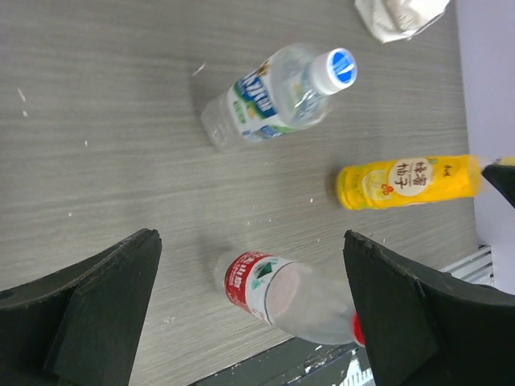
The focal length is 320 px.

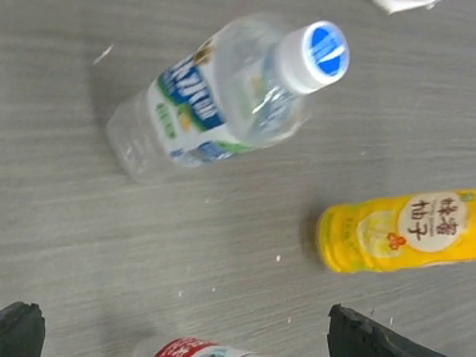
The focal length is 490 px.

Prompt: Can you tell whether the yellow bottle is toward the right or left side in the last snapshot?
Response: Right

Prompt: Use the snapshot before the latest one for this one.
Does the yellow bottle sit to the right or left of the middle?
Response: Right

